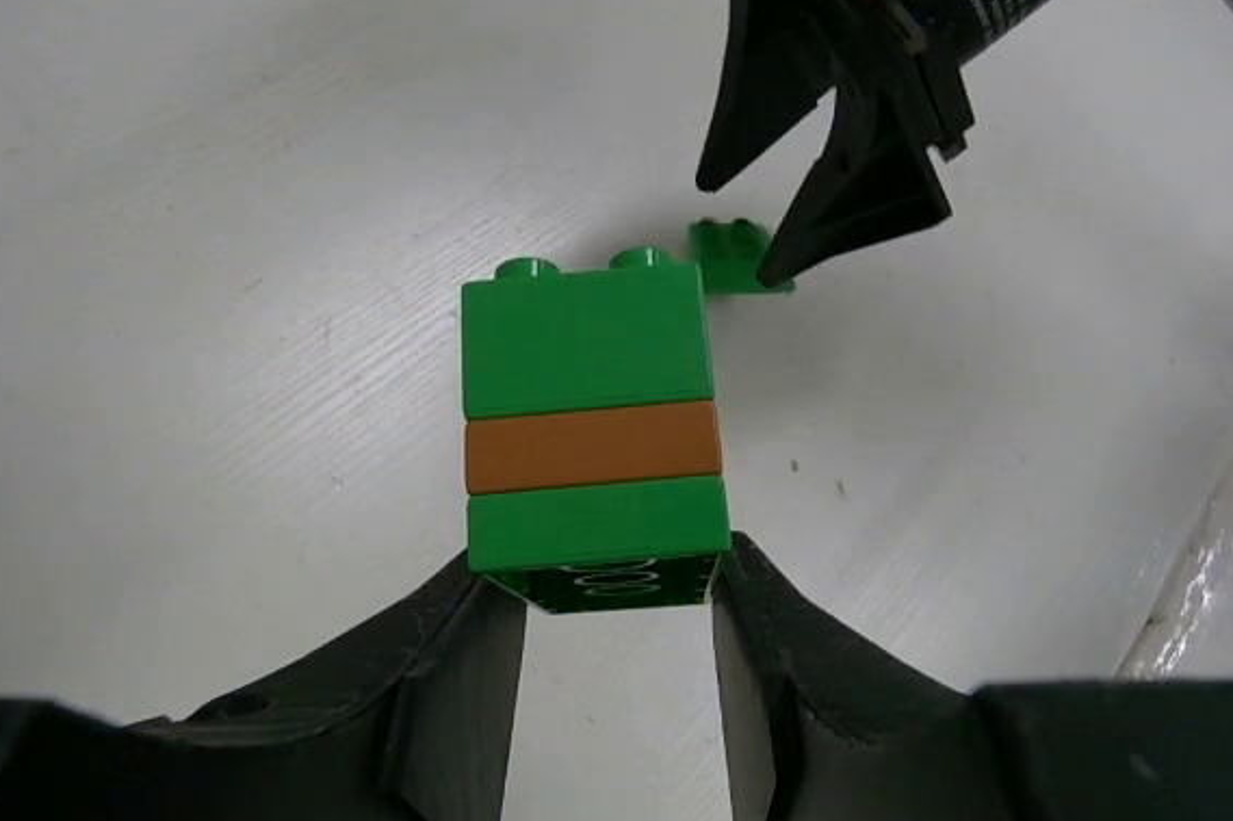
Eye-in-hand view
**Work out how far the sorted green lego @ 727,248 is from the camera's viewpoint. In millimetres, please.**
383 millimetres

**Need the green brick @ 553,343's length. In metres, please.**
0.031 metres

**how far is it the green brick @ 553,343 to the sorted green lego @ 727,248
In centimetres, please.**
29.0 centimetres

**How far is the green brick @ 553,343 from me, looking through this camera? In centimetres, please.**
10.8 centimetres

